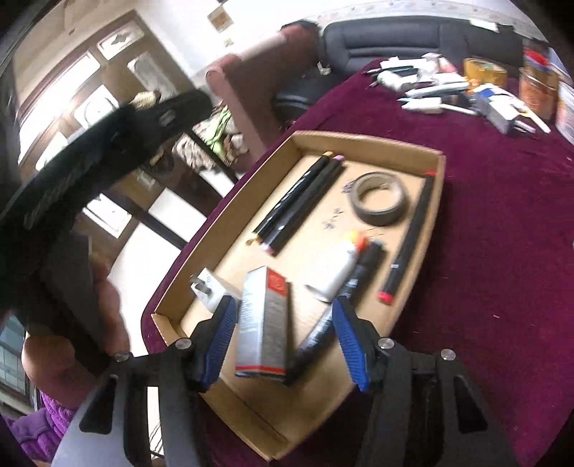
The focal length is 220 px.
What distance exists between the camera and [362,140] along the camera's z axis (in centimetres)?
22.4

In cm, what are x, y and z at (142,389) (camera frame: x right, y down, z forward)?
(-5.2, 5.4, 5.4)

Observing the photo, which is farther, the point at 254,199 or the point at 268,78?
the point at 268,78

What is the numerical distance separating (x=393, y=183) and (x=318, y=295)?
135 mm

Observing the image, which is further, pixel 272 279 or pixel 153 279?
pixel 153 279

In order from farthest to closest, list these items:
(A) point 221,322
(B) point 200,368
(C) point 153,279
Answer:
(C) point 153,279
(A) point 221,322
(B) point 200,368

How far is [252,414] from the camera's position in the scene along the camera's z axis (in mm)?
147

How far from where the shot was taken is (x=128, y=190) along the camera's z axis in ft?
7.459

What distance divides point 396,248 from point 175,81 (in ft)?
11.460

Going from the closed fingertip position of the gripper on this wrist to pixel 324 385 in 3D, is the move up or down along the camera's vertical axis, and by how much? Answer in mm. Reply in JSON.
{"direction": "down", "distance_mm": 76}

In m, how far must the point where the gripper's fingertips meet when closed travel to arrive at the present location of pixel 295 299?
0.070

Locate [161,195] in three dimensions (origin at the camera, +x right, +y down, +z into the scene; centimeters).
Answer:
(-160.1, -59.1, 249.2)

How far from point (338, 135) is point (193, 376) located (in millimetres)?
272

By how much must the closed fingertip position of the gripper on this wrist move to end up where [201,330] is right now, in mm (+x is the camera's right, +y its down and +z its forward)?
(-37, 1, -46)

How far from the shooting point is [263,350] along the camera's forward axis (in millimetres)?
145

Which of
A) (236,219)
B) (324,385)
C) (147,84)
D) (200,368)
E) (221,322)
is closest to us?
(200,368)

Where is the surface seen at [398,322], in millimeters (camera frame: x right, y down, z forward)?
(90, 64, 151)

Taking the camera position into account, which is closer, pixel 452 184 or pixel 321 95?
pixel 452 184

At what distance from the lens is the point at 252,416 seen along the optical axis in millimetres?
145

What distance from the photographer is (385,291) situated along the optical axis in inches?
6.16

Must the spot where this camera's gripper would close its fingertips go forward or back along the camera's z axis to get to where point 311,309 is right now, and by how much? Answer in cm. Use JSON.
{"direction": "forward", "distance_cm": 5.5}

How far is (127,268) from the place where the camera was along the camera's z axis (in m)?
1.981

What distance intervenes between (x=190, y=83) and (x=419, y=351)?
3609 mm

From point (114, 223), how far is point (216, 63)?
2442 mm

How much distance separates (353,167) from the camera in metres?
0.253

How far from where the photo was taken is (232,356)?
19.1 cm

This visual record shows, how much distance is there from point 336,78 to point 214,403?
62.45 inches
